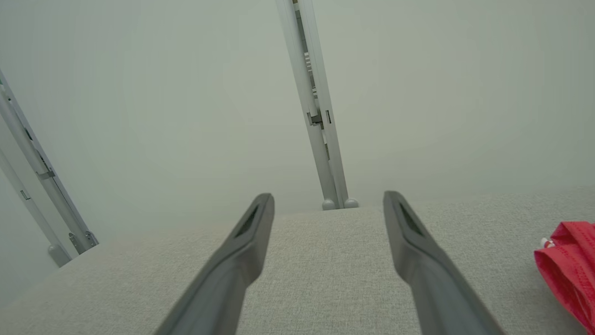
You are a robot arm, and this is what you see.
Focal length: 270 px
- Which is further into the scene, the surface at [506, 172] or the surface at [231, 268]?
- The surface at [506, 172]
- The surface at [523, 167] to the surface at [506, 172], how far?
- Roughly 0.039 meters
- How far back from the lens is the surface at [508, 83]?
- Roughly 0.590 meters
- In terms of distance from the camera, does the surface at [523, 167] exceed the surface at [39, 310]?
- Yes
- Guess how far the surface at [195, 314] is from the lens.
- Roughly 0.064 meters
